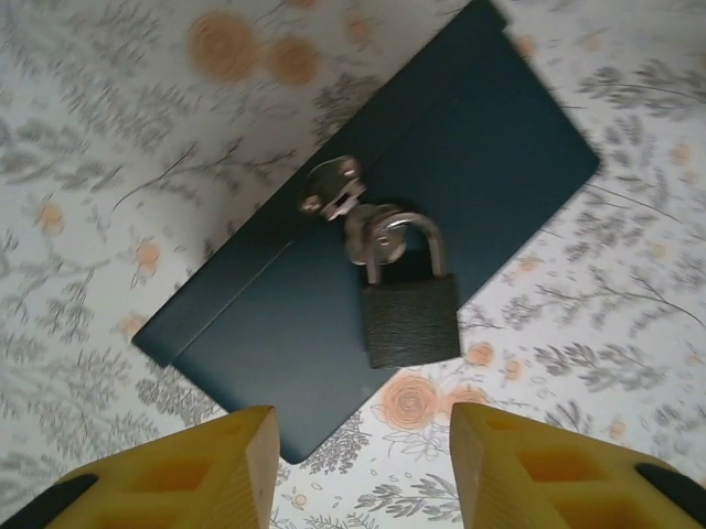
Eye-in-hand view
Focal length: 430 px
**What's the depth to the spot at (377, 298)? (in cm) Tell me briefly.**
Close to 14.0 cm.

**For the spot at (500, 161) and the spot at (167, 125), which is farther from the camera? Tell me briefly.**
That's the spot at (167, 125).

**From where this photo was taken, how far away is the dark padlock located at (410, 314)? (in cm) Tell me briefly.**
Looks like 14.0 cm.

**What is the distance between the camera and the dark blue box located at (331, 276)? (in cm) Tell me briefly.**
Roughly 14.8 cm.

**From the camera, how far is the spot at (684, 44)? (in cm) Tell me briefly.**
Somewhere near 28.3 cm.

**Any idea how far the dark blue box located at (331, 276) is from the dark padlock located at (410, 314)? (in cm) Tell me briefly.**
My estimate is 3.0 cm.

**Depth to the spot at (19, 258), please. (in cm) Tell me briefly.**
Around 25.0 cm.

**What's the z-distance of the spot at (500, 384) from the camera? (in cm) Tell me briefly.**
Roughly 29.9 cm.

